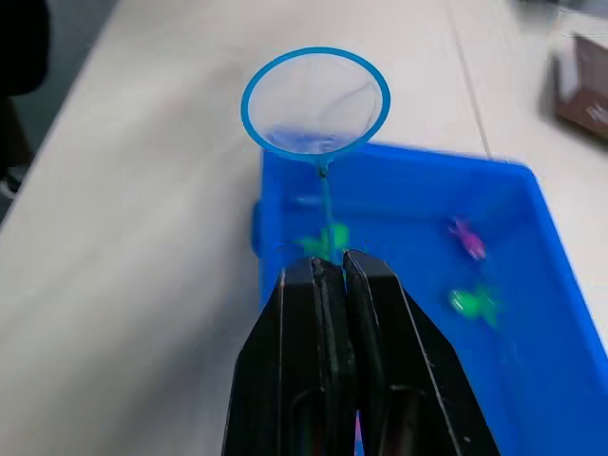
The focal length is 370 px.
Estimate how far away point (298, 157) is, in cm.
14.9
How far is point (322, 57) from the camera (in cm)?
19.0
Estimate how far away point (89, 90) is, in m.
0.30
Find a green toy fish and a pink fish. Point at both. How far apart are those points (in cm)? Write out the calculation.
Green toy fish: pixel (476, 304), depth ≈ 26.0 cm
Pink fish: pixel (473, 244), depth ≈ 28.1 cm
Difference across the image ≈ 4.2 cm
Depth difference = 28.1 - 26.0 = 2.1 cm
Distance = sqrt(difference across the image^2 + depth difference^2) = sqrt(4.2^2 + 2.1^2) = 4.7 cm
